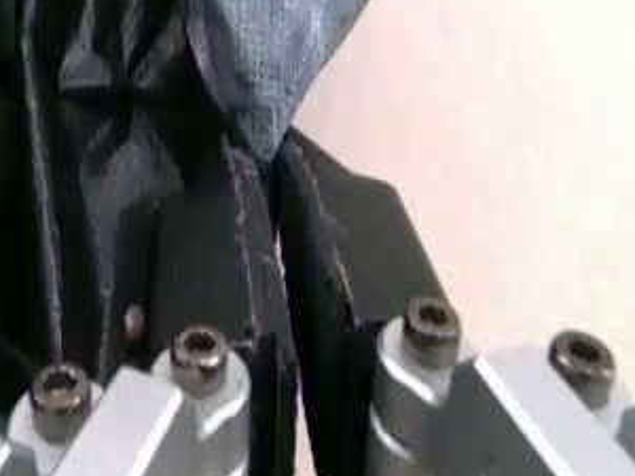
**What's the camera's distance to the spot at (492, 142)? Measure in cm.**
30.6

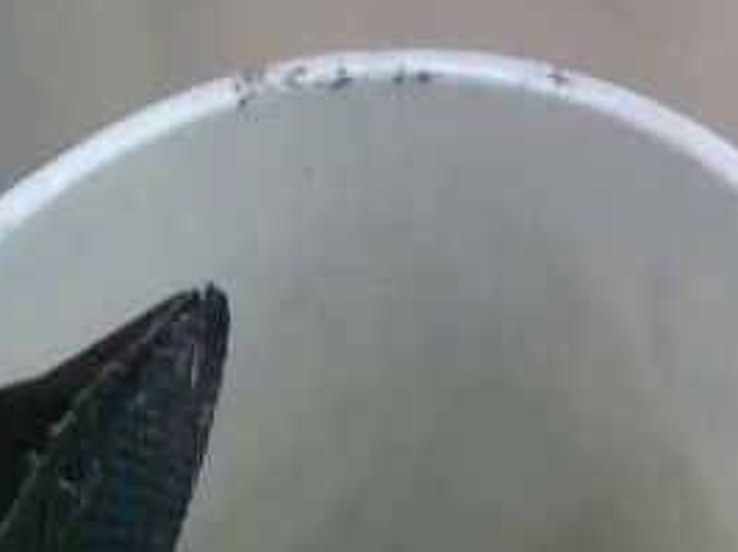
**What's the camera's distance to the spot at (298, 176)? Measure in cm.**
28.8

